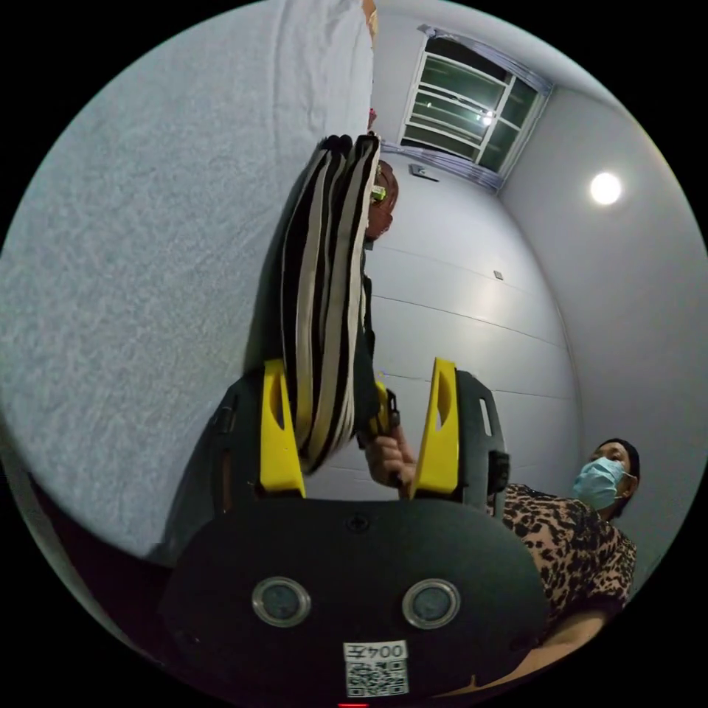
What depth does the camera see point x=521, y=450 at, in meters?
1.186 m
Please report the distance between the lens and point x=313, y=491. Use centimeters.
104.4 cm
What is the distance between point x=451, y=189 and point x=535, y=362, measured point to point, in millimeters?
2434 mm
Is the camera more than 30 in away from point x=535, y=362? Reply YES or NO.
YES
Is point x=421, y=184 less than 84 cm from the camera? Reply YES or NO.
NO
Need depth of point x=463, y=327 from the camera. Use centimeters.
142.0 cm
